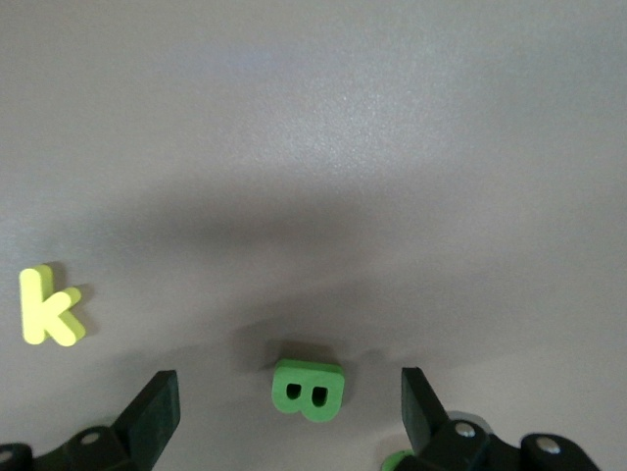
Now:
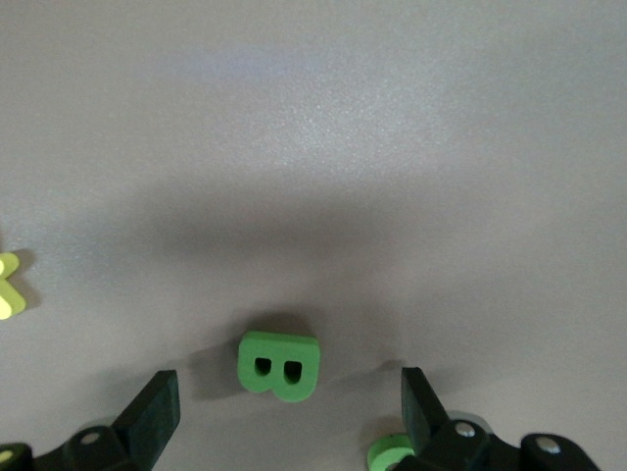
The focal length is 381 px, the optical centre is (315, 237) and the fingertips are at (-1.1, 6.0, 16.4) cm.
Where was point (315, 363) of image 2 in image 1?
[340, 389]
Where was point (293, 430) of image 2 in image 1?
[317, 445]
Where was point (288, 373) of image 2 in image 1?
[316, 397]
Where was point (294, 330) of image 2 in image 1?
[317, 352]
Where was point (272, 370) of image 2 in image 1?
[302, 394]
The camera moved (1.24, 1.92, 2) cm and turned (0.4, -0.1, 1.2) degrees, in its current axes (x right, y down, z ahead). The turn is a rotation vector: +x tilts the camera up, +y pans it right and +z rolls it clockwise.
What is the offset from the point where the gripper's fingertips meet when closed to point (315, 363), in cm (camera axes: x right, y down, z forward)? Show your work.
In image 1: (340, 389)
Lens distortion: small
Corrected for the turn = (340, 389) rotated by (-0.4, 0.1, -1.2) degrees = (344, 392)
Shift in x = 344 - 315 = 29 px
Pixels from centre = 344 - 315 = 29 px
Depth = (focal length * move right - pixels from centre * move ahead) / shift = (381 * 1.24 - 29 * 2) / 29 = (472.44 - 58) / 29 = 414.44 / 29 = 14.3 cm
Right of the camera = (x - centre x) * depth / focal length = (315 - 315) * 14.3 / 381 = 0.0 cm
Down from the camera = (y - centre y) * depth / focal length = (363 - 237) * 14.3 / 381 = 4.7 cm
From the fingertips = (right, down, depth) - fingertips = (0.0, 4.7, 14.3) - (-1.1, 6.0, 16.4) = (1.1, -1.3, -2.1) cm
If I closed now, would that point be between the fingertips? maybe
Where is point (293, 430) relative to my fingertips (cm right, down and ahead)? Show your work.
In image 1: (317, 445)
Lens distortion: small
Corrected for the turn = (317, 445) rotated by (-0.4, 0.1, -1.2) degrees = (322, 448)
Shift in x = 322 - 293 = 29 px
Pixels from centre = 322 - 315 = 7 px
Depth = (focal length * move right - pixels from centre * move ahead) / shift = (381 * 1.24 - 7 * 2) / 29 = (472.44 - 14) / 29 = 458.44 / 29 = 15.8 cm
Right of the camera = (x - centre x) * depth / focal length = (293 - 315) * 15.8 / 381 = -0.9 cm
Down from the camera = (y - centre y) * depth / focal length = (430 - 237) * 15.8 / 381 = 8.0 cm
From the fingertips = (right, down, depth) - fingertips = (-0.9, 8.0, 15.8) - (-1.1, 6.0, 16.4) = (0.2, 2.0, -0.6) cm
If I closed now, would that point be between the fingertips? no
